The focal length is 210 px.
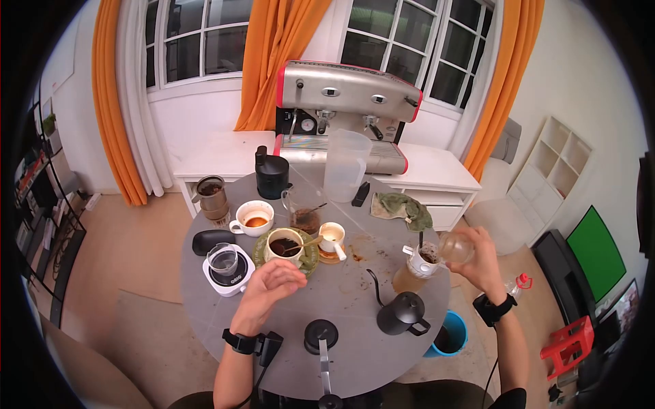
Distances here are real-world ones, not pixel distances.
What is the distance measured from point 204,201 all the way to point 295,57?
0.95 metres

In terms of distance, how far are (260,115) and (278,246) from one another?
0.95 metres

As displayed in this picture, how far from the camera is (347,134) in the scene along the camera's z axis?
1.918 feet

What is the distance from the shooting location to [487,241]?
0.30m

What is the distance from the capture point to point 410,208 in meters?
0.69

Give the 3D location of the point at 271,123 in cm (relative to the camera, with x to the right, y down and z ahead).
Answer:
(-40.2, -52.0, 121.7)

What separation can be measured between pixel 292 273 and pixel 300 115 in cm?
77.1

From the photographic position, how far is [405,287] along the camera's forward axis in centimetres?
47.0

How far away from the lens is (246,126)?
114.5 centimetres

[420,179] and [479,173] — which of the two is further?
[479,173]

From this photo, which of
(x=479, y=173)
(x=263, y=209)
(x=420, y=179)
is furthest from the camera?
(x=479, y=173)

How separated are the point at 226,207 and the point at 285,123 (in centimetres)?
54.1

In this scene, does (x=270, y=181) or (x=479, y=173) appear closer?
(x=270, y=181)

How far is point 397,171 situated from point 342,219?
46.4 centimetres

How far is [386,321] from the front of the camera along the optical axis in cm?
39.4

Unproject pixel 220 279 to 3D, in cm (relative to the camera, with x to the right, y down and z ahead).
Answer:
(-25.8, 16.7, 40.3)

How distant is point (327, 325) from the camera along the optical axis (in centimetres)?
29.9

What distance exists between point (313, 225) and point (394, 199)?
301mm

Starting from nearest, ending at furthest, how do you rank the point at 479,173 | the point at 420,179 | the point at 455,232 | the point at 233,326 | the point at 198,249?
the point at 233,326 → the point at 455,232 → the point at 198,249 → the point at 420,179 → the point at 479,173

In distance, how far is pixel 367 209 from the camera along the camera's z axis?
2.263 feet

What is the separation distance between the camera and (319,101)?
0.77 m

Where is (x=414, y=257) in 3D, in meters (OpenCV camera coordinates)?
(0.170, 0.109, 0.414)

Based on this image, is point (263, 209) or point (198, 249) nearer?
point (198, 249)
